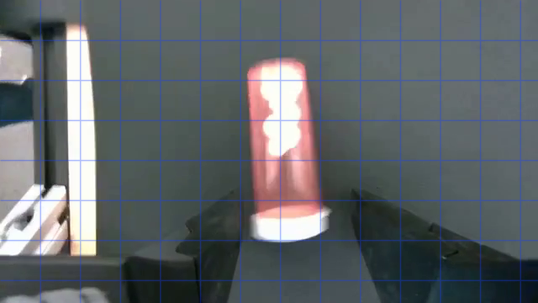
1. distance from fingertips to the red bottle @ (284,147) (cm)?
2.2 cm
